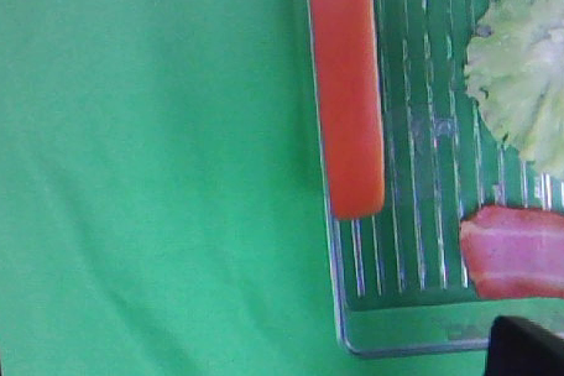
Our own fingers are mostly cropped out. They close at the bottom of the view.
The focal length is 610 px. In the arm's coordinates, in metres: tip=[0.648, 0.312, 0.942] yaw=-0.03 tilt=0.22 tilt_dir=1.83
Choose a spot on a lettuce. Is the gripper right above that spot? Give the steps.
Lettuce: pixel (553, 53)
Spot straight below the gripper: (258, 204)
Gap right in the picture ≈ 0.143 m
Gap up in the picture ≈ 0.080 m
Picture right, in the arm's axes = (cos(yaw), sin(yaw)) = (cos(-0.03), sin(-0.03)) = (1.000, -0.030)
Picture up, in the arm's axes = (-sin(yaw), cos(yaw)) = (0.030, 1.000)
Move = gap right · picture right + gap up · picture up = 0.143 · (1.000, -0.030) + 0.080 · (0.030, 1.000) = (0.145, 0.076) m
New position = tip + move = (0.648, 0.312) + (0.145, 0.076) = (0.793, 0.388) m
Length of the move = √(0.145² + 0.076²) = 0.164 m
Lined up (within 0.02 m)? 0.164 ≥ 0.02, so no
